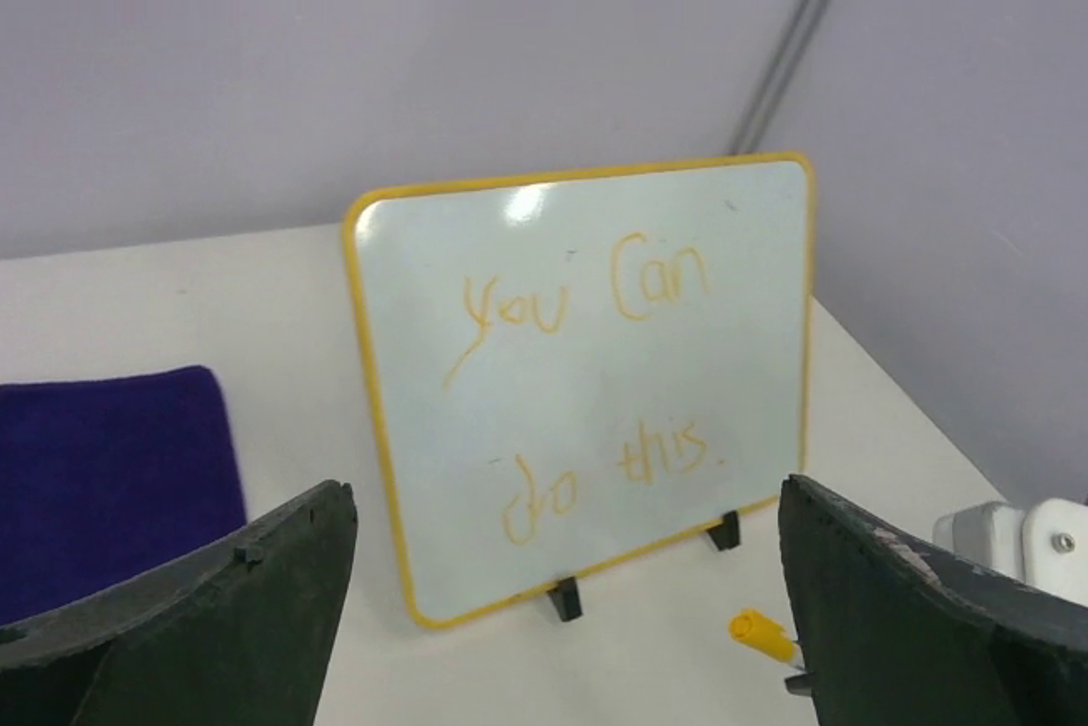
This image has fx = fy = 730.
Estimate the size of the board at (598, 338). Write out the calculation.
Actual size ≈ 27.6 cm
Endpoints: (571, 171), (635, 555)
Apparent size = √((635 - 571)² + (555 - 171)²) = 389 px
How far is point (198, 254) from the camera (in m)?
0.653
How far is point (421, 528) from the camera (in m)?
0.447
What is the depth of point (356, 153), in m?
0.704
